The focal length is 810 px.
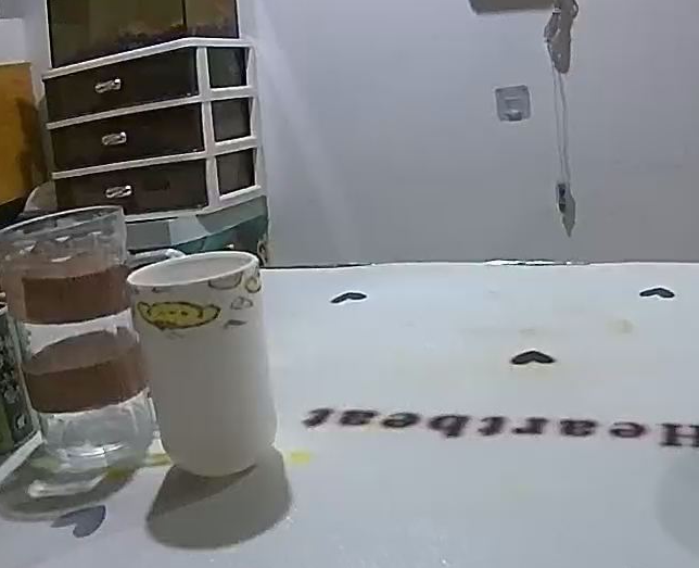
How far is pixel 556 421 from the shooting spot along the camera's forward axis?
404mm

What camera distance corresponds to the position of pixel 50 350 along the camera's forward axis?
41.0 centimetres

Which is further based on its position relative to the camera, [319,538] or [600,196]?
[600,196]

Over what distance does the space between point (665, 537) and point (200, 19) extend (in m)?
1.21

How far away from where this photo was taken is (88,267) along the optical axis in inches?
16.14

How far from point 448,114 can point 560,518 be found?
3.602 feet

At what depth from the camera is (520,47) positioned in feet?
4.14

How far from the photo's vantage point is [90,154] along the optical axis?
53.08 inches

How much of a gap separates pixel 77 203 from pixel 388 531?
120.6 centimetres

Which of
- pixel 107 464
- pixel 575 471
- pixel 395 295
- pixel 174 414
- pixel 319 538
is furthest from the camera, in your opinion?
pixel 395 295

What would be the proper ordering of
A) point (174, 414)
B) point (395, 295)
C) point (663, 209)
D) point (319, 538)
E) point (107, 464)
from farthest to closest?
point (663, 209) → point (395, 295) → point (107, 464) → point (174, 414) → point (319, 538)

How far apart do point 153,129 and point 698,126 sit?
875 millimetres

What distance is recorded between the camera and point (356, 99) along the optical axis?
4.563 ft

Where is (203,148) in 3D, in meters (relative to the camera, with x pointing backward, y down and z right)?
(-1.282, -0.221, -0.237)

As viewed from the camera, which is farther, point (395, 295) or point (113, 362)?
point (395, 295)

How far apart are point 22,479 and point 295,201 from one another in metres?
1.11

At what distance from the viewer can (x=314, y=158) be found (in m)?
1.45

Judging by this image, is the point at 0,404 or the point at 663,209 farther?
the point at 663,209

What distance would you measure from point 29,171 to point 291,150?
60.9 centimetres

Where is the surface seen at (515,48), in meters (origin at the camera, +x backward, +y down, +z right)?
(-1.263, -0.389, 0.260)

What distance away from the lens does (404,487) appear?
0.36 metres

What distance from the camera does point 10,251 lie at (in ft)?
1.34

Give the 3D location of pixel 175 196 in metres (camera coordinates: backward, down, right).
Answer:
(-1.310, -0.148, -0.288)
